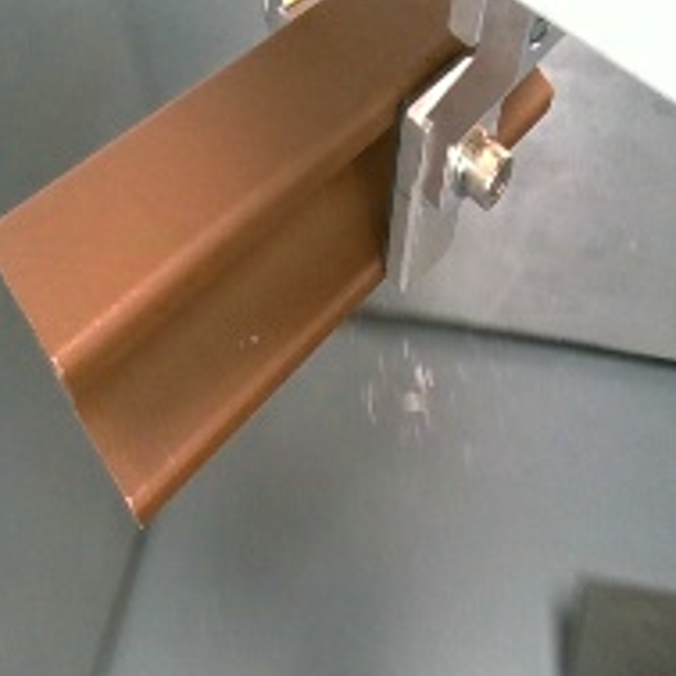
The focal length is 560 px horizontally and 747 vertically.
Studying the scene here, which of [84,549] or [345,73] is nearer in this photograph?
[345,73]

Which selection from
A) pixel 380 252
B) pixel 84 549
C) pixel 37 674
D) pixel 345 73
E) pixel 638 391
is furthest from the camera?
pixel 638 391

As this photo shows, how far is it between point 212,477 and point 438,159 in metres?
0.214

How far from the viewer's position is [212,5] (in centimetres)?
33.0

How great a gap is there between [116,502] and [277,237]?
185mm

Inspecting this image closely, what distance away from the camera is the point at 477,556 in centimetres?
28.4

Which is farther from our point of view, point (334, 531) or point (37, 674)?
point (334, 531)

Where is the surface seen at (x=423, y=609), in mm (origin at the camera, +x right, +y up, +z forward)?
(41, -98, 271)

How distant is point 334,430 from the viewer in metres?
0.313

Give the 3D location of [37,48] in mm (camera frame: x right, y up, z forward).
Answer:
(-156, 113, 283)

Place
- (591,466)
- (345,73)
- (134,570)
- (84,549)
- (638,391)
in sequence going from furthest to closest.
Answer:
(638,391), (591,466), (134,570), (84,549), (345,73)

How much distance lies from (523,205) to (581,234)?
3.6cm

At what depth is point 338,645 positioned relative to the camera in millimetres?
262

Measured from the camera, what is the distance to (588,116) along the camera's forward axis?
1.059 feet

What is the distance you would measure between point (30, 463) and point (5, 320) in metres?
0.049

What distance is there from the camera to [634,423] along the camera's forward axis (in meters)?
0.322

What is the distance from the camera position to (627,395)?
0.331 m

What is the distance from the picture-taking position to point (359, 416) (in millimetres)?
318

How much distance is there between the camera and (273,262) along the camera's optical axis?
129 mm

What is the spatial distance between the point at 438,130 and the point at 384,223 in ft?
0.096

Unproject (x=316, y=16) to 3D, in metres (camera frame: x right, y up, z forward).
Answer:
(-0.005, 0.057, 0.130)

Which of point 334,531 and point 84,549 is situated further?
point 334,531

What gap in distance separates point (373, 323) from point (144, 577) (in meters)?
0.167
